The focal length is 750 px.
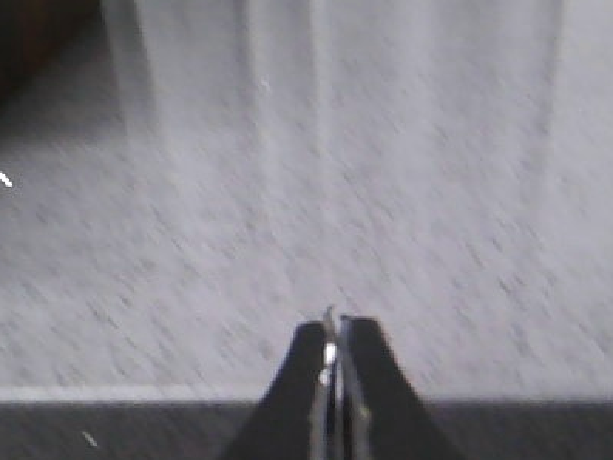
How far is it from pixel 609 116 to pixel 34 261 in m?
0.258

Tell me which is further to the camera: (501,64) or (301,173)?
(501,64)

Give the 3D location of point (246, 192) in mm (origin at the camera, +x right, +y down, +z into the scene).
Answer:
(-25, -16, 311)

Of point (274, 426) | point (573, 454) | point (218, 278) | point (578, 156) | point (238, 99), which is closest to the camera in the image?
point (274, 426)

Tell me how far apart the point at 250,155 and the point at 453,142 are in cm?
9.1

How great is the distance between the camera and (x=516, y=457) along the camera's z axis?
0.708ft

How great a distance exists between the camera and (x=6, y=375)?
0.228 metres

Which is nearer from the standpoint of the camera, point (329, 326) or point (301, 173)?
point (329, 326)

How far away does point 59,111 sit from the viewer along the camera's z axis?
392 mm

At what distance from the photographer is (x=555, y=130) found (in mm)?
339

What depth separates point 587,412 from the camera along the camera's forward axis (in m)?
0.206

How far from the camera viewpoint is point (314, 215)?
29.1 centimetres

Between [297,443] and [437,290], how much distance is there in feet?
0.565

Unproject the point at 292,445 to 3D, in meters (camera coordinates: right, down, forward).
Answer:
(-0.001, 0.022, 0.081)

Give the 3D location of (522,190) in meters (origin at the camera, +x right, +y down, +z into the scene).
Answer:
(0.086, -0.016, 0.297)

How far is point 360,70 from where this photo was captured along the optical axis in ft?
1.370

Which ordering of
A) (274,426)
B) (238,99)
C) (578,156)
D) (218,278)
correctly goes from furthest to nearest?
(238,99)
(578,156)
(218,278)
(274,426)

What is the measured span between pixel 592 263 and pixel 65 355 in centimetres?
17.2

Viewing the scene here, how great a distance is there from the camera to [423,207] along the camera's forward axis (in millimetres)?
291

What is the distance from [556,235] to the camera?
10.62 inches

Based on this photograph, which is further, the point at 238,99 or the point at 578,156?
the point at 238,99

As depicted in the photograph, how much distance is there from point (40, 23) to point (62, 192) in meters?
0.169

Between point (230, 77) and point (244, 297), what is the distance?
200 mm
